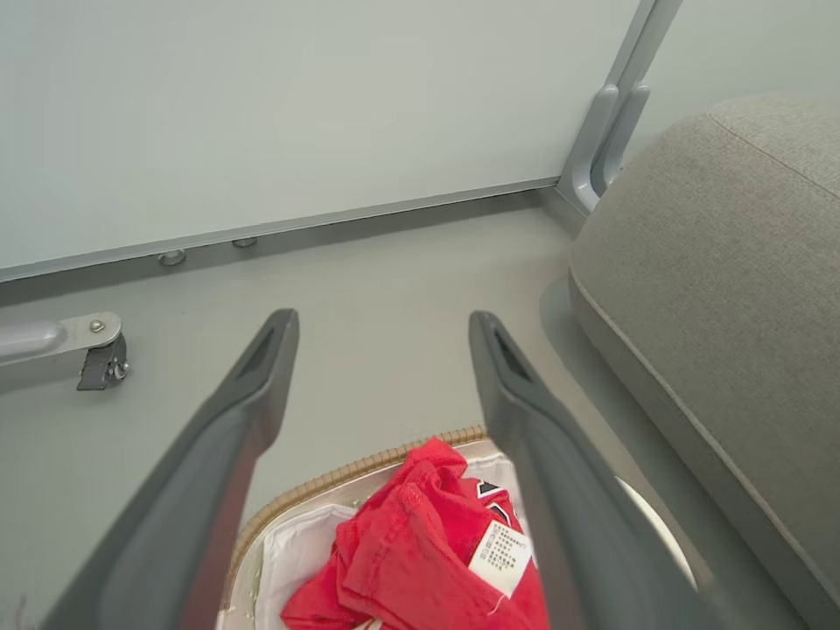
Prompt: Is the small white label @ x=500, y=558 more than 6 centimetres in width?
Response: no

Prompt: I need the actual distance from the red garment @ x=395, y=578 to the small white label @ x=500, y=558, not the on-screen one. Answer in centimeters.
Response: approx. 7.0 centimetres

